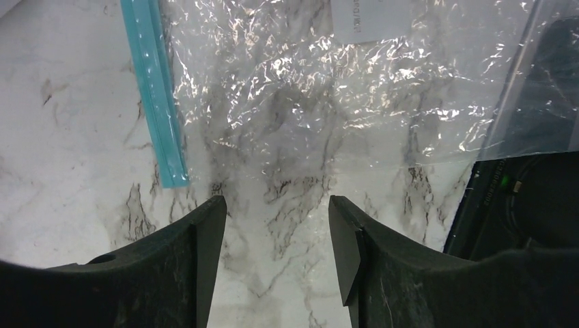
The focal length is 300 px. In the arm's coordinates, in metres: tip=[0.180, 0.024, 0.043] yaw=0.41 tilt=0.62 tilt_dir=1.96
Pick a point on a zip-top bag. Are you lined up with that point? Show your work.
Zip-top bag: at (307, 89)
Spot straight below the gripper: (278, 181)
Error right in the picture ≈ 0.017 m
Error up in the picture ≈ 0.055 m
Picture right, in the arm's axes = (cos(yaw), sin(yaw)) = (cos(0.41), sin(0.41)) = (0.917, 0.399)
Picture up, in the arm's axes = (-sin(yaw), cos(yaw)) = (-0.399, 0.917)
Move = error right × picture right + error up × picture up = 0.017 × (0.917, 0.399) + 0.055 × (-0.399, 0.917) = (-0.006, 0.057) m
New position = tip + move = (0.180, 0.024) + (-0.006, 0.057) = (0.174, 0.081) m
Distance to move = √((-0.006)² + 0.057²) = 0.057 m
Lined up (within 0.02 m)? 0.057 ≥ 0.02, so no
